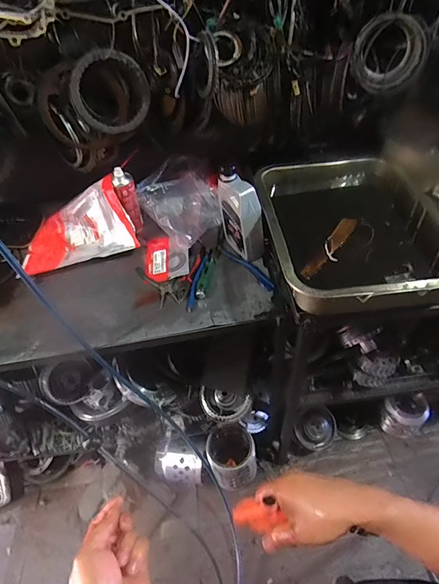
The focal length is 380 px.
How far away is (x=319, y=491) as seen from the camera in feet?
1.429

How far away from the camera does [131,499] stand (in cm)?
136.7

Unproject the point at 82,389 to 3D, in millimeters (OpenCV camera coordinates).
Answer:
(-388, 276, 1092)

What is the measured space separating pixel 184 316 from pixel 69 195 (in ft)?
2.096

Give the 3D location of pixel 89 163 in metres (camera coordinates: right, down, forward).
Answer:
(-0.341, -0.336, 1.006)

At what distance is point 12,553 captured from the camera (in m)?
1.291

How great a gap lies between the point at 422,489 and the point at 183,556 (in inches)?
34.31

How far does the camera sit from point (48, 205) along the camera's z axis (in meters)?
1.191

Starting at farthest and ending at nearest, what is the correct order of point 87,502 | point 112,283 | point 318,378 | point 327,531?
point 87,502, point 318,378, point 112,283, point 327,531

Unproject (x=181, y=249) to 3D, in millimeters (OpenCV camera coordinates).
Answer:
(-98, -110, 993)

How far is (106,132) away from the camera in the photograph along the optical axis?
93.2 centimetres

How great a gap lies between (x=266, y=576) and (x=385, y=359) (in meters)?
0.793

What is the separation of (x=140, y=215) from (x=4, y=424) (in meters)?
0.723

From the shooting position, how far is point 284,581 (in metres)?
1.197

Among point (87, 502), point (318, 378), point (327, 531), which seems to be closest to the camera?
point (327, 531)

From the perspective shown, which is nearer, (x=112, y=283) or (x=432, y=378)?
(x=112, y=283)

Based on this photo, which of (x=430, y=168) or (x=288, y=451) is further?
(x=288, y=451)

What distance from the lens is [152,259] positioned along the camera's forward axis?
101.0 centimetres

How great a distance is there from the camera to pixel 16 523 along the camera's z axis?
4.430 feet

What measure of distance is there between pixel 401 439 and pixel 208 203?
1.106 meters

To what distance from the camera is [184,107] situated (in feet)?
3.080

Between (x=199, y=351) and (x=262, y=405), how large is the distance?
0.295 metres

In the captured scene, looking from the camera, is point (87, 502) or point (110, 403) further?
point (87, 502)
